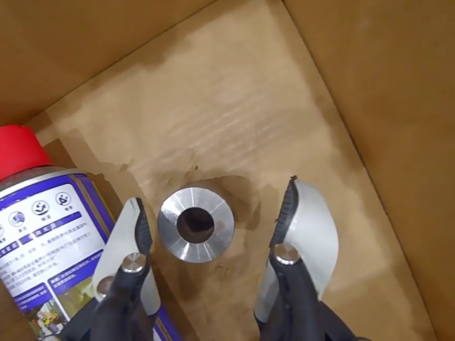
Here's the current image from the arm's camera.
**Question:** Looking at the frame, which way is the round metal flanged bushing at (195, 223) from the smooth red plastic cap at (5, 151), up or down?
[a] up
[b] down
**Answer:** [b]

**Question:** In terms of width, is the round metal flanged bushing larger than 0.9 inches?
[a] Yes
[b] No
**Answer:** [a]

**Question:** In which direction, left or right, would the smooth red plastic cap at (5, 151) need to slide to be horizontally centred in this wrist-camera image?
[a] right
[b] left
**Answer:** [a]

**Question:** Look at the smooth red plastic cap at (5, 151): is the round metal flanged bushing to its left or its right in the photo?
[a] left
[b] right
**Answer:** [b]

